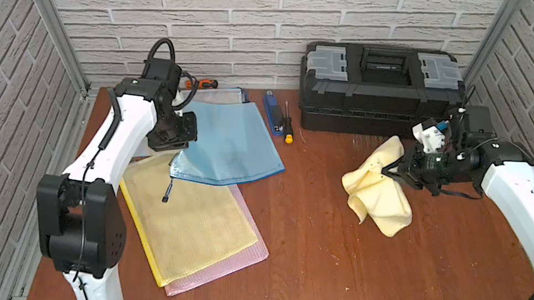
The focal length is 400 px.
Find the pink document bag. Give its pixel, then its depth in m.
(257, 253), 0.895 m
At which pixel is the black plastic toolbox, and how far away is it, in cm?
(352, 87), 99.6 cm
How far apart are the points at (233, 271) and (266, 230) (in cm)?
12.3
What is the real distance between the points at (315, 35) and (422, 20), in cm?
29.3
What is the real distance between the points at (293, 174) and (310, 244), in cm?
18.9
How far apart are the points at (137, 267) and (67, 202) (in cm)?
40.3
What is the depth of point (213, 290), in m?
0.85
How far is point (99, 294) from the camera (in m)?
0.56
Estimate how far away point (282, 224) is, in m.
0.95
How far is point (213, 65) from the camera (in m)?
1.21
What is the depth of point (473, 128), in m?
0.66
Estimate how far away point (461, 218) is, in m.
0.96
